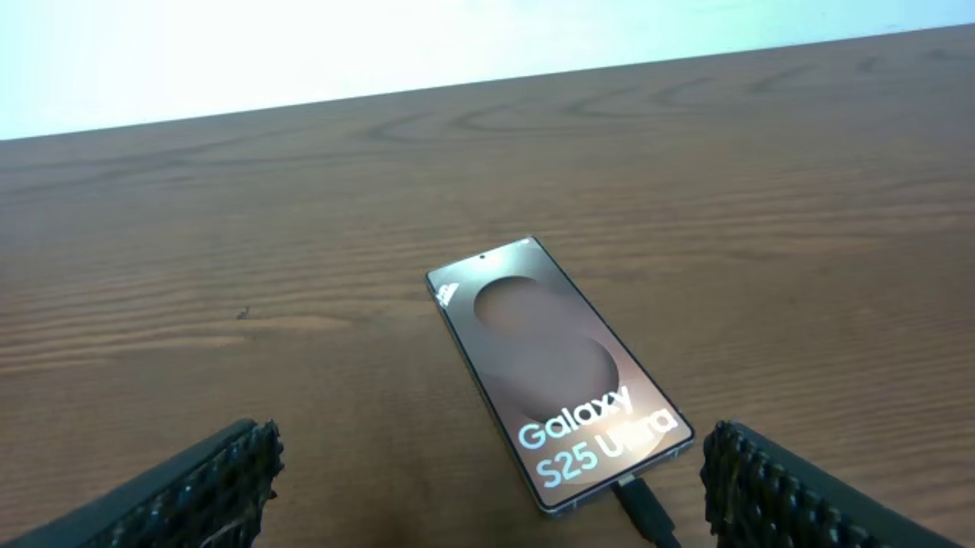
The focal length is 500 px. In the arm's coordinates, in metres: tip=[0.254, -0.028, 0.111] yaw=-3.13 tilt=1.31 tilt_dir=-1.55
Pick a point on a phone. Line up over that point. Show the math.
Phone: at (590, 420)
Where the gripper would land: below the image
Offset right in the image ≈ 0.040 m
Offset up in the image ≈ 0.079 m
Image right, in the arm's axes = (cos(yaw), sin(yaw)) = (cos(-3.13), sin(-3.13)) = (-1.000, -0.012)
Image up, in the arm's axes = (-sin(yaw), cos(yaw)) = (0.012, -1.000)
Move = offset right * image right + offset up * image up = 0.040 * (-1.000, -0.012) + 0.079 * (0.012, -1.000) = (-0.039, -0.079) m
New position = tip + move = (0.254, -0.028) + (-0.039, -0.079) = (0.215, -0.107) m
Length of the move = sqrt((-0.039)^2 + (-0.079)^2) = 0.088 m
Lined up to begin with (within 0.02 m)? 0.088 >= 0.02, so no
